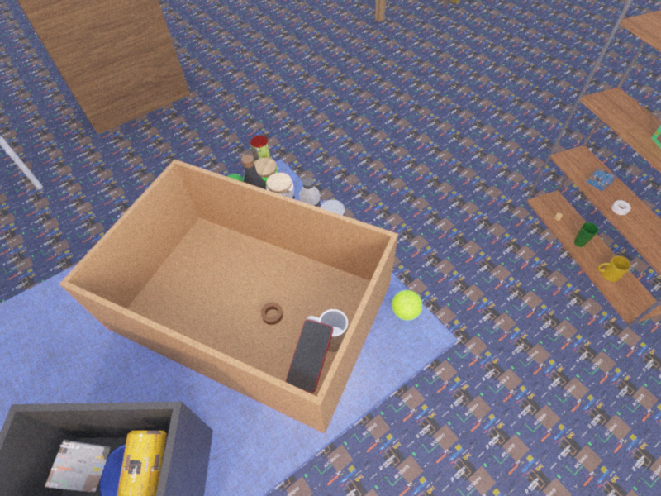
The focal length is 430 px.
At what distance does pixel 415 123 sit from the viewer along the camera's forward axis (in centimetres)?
249.8

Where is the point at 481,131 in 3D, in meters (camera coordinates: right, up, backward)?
(0.851, 0.655, -2.441)

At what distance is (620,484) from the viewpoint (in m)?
1.431

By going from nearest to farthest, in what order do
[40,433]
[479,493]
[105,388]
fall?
[40,433], [105,388], [479,493]

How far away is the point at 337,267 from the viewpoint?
1.150 m

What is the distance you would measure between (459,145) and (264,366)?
1832 millimetres

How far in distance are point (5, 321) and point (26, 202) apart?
142.5 centimetres

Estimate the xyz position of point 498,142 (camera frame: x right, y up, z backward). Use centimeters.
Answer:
(92.7, 58.1, -238.7)

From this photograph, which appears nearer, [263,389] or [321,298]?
[263,389]

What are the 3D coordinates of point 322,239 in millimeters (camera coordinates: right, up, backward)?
(-19, 22, -1074)

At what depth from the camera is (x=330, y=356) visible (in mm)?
1017

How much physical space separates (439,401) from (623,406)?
0.660m

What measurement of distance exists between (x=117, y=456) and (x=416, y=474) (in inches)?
39.93

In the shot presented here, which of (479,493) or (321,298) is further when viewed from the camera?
(479,493)

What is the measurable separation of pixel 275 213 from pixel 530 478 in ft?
4.044

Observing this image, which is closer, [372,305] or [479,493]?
[372,305]

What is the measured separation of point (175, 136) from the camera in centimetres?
249.3

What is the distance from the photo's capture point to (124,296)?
1.081 metres

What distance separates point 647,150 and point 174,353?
1617 mm

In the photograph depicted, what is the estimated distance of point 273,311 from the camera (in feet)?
3.574

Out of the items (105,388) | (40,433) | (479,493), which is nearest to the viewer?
(40,433)

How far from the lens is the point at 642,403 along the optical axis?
1575 mm

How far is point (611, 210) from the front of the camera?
1.706m
